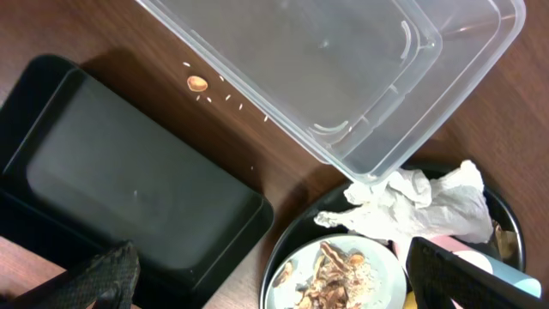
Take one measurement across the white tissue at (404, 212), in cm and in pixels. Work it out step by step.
Actual size: about 8.3 cm
Edge pixels: (404, 170), (404, 241)
Size in pixels = 241 - 170 = 71 px
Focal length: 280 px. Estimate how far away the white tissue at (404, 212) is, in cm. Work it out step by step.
Distance = focal length * actual size / size in pixels = 280 * 8.3 / 71 = 32.7 cm
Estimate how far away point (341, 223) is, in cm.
33.9
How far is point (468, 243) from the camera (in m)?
0.35
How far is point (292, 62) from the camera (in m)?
0.30
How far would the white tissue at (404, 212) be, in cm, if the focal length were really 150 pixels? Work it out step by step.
Distance = focal length * actual size / size in pixels = 150 * 8.3 / 71 = 17.5 cm
